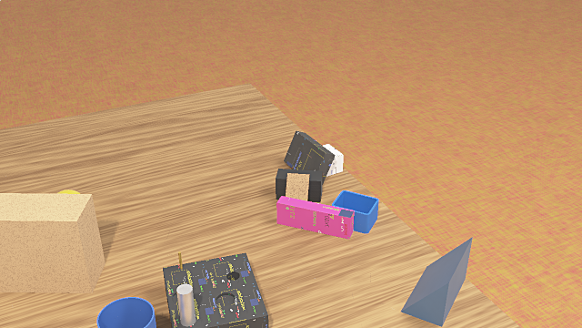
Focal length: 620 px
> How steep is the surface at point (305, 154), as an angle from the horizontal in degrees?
64
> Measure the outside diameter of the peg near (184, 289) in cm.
2.1
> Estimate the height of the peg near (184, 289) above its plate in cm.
5.8
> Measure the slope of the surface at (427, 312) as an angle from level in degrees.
90
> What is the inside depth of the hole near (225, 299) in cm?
0.5
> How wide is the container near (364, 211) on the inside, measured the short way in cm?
5.3
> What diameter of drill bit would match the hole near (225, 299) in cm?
2.8
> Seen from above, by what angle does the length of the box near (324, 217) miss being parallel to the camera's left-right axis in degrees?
20
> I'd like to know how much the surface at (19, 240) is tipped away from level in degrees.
90
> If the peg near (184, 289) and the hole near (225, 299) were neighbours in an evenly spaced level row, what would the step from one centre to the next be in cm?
6.5
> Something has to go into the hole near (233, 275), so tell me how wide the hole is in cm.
2.0
